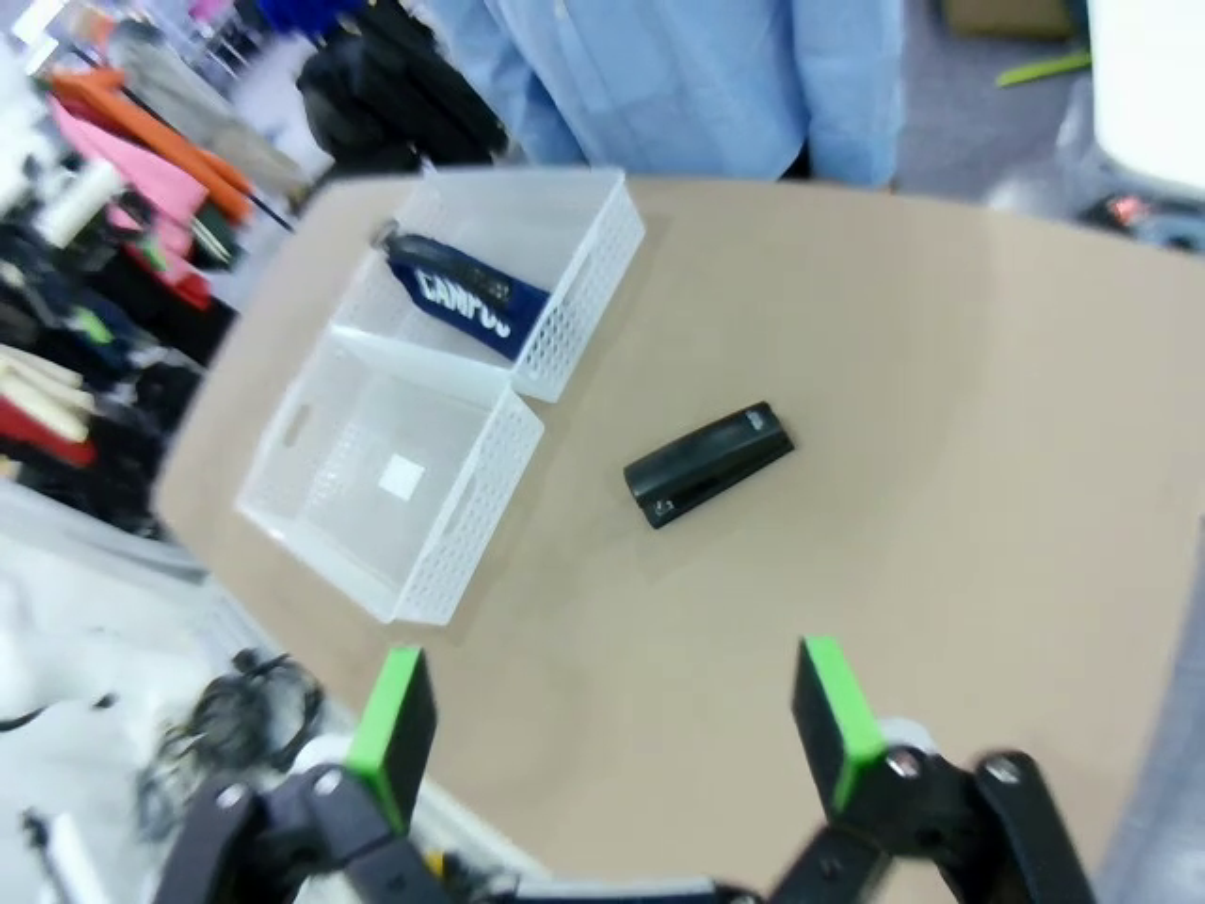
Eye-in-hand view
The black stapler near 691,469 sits 45.8 centimetres from the camera.
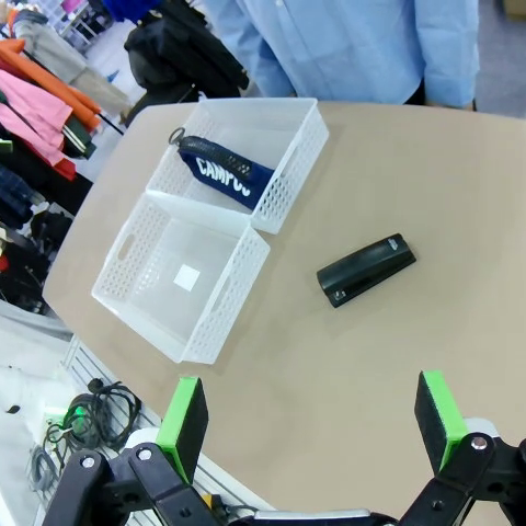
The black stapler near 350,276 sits 45.8 centimetres from the camera.
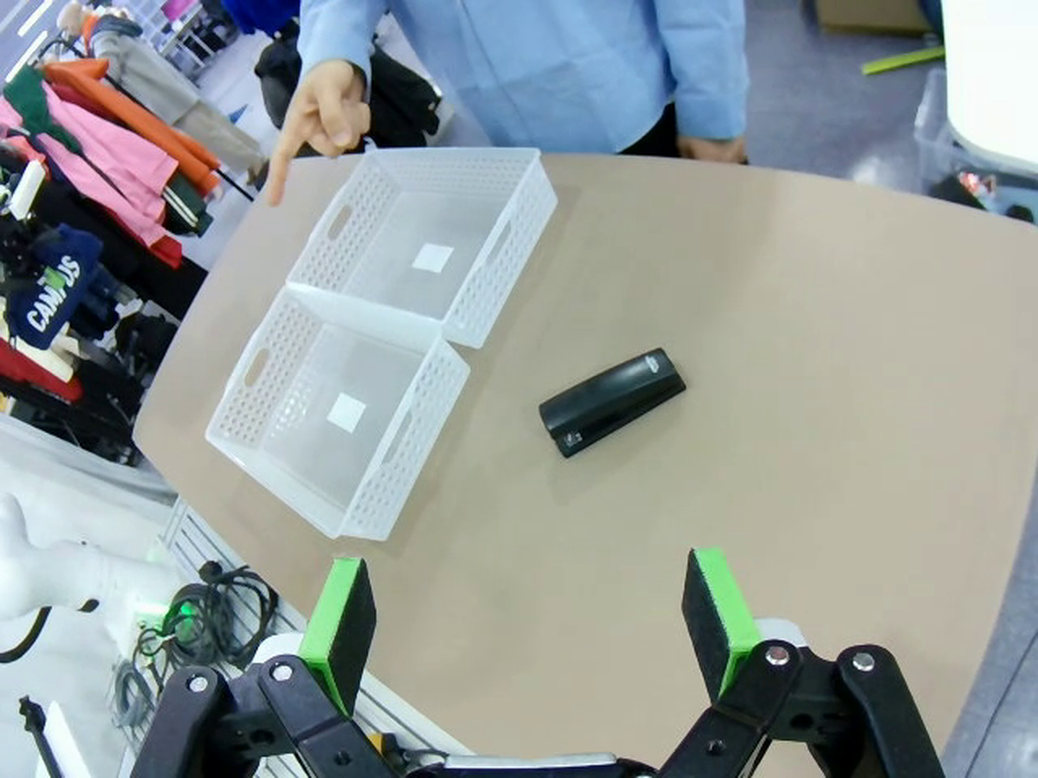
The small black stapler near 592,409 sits 45.8 centimetres from the camera.
